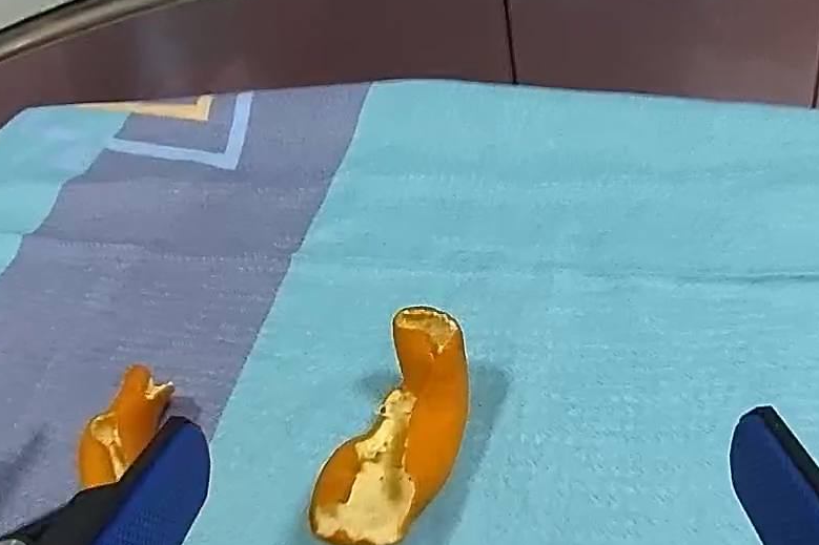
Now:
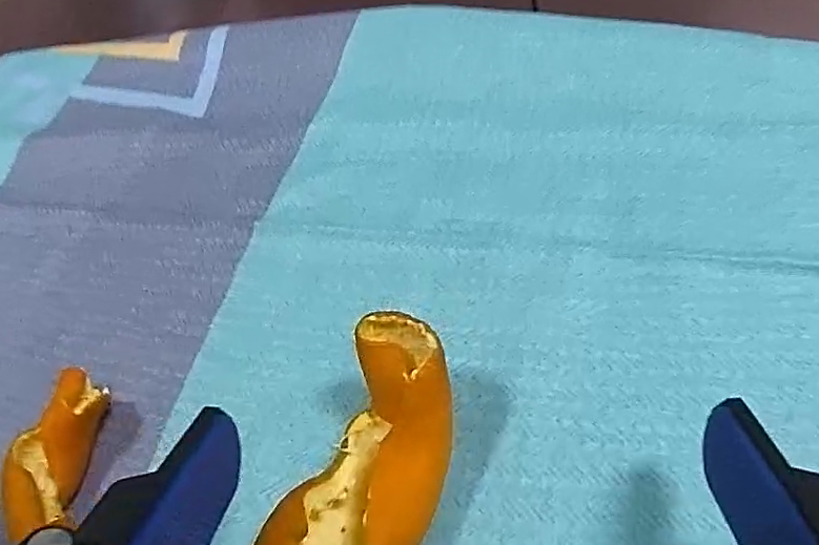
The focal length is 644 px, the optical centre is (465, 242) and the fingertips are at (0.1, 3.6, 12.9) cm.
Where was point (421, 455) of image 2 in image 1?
[447, 412]
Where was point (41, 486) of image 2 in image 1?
[113, 457]
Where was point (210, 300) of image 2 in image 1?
[256, 315]
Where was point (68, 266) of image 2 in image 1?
[119, 290]
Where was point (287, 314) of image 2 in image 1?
[324, 324]
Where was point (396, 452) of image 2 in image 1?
[427, 411]
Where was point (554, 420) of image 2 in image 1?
[544, 394]
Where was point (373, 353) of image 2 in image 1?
[406, 338]
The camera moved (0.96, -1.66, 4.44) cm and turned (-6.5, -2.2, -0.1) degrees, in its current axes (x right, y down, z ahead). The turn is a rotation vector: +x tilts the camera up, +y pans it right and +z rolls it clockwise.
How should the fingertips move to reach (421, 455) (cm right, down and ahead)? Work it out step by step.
In image 1: (447, 412)
Lens distortion: small
Corrected for the turn = (447, 412) rotated by (6.5, 2.2, 0.1) degrees = (472, 336)
Disparity in y = 336 - 455 = -119 px
Pixels from centre = 336 - 242 = 94 px
Depth = (focal length · move down - pixels from centre · move ahead) / disparity = (644 · (-1.66) - 94 · 4.44) / (-119) = (-1069.04 - 417.36) / (-119) = -1486.4 / (-119) = 12.5 cm
Right of the camera ≈ -0.9 cm
Down from the camera ≈ 4.3 cm
From the fingertips = (right, down, depth) - fingertips = (-0.9, 4.3, 12.5) - (0.1, 3.6, 12.9) = (-1.0, 0.7, -0.4) cm
Between the fingers? yes
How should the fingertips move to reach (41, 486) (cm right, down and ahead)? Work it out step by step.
In image 1: (113, 457)
Lens distortion: too large to triangulate
Depth by eye ≈ 12.6 cm
Right of the camera ≈ -10.5 cm
Down from the camera ≈ 6.1 cm
From the fingertips = (right, down, depth) - fingertips = (-10.5, 6.1, 12.6) - (0.1, 3.6, 12.9) = (-10.6, 2.5, -0.3) cm
Between the fingers? no
